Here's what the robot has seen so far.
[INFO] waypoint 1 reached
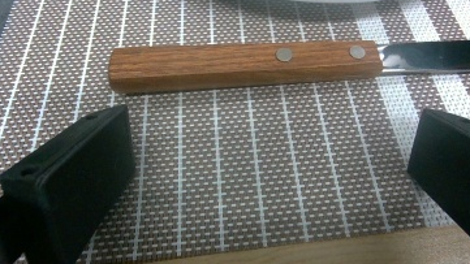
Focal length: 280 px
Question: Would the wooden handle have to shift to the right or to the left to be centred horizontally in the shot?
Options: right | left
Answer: right

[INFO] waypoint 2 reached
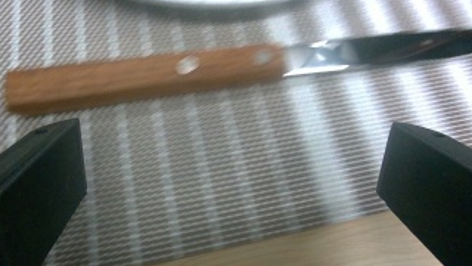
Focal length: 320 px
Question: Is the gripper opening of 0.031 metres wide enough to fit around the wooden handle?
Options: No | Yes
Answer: Yes

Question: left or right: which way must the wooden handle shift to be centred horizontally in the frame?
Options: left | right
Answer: right

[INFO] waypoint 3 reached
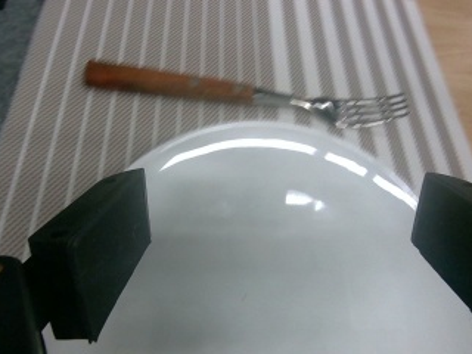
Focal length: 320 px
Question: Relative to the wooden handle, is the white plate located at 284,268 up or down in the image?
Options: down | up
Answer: down

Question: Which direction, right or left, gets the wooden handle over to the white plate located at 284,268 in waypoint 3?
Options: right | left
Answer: right

